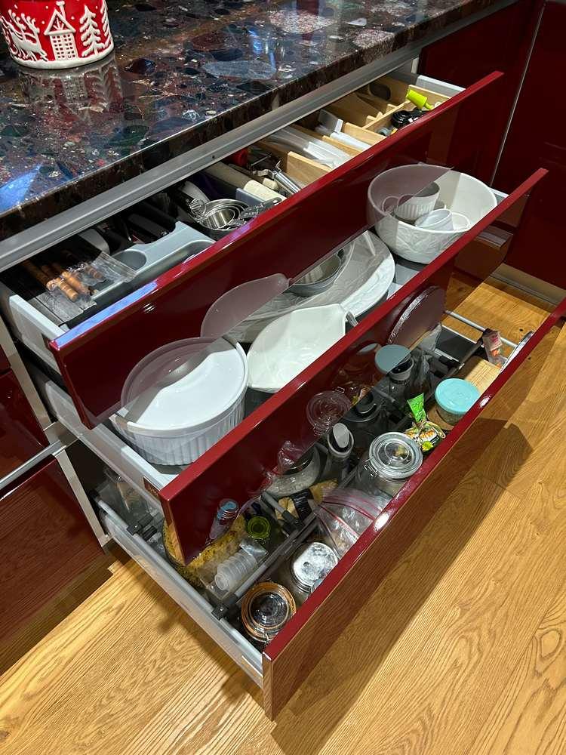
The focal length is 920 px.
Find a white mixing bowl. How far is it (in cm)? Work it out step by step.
Position in the image: (431, 238)
Edges: (392, 251), (488, 187)
Size in the image = sqrt((488 - 392)^2 + (251 - 187)^2) = 115 px
Real size ≈ 21.3 cm
Distance = focal length * real size / size in the image = 920 * 21.3 / 115 = 170.4 cm
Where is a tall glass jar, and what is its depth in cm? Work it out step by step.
Position in the image: (388, 464)
Edges: (359, 489), (413, 440)
Size in the image = sqrt((413 - 359)^2 + (489 - 440)^2) = 73 px
Real size ≈ 13.4 cm
Distance = focal length * real size / size in the image = 920 * 13.4 / 73 = 168.9 cm
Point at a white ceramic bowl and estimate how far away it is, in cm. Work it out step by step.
Position in the image: (183, 400)
Edges: (132, 445), (241, 347)
Size in the image = sqrt((241 - 132)^2 + (445 - 347)^2) = 147 px
Real size ≈ 22.4 cm
Distance = focal length * real size / size in the image = 920 * 22.4 / 147 = 140.2 cm
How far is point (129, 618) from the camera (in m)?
1.832
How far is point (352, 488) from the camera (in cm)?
170.5
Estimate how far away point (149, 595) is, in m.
1.863
